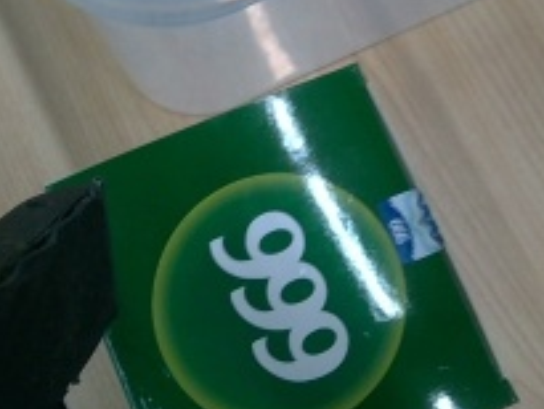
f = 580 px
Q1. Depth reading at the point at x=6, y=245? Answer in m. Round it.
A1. By my estimate, the point at x=6, y=245 is 0.07 meters from the camera.

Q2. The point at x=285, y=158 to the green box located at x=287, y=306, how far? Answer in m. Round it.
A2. Measured in 3D, the distance from the point at x=285, y=158 to the green box located at x=287, y=306 is 0.03 meters.

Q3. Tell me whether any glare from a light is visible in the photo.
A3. Yes, glare is visible.

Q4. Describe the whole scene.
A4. A shiny green box marked with three white numerals inside a yellow-green ring lies on a light wood-grain surface, with a blue and white sticker on its right edge. A translucent plastic container sits behind it at the top of the view. A dark gripper finger reaches in from the left, overlapping the box.

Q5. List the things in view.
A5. Green box, clear plastic container, dark gripper finger, wood-grain surface.

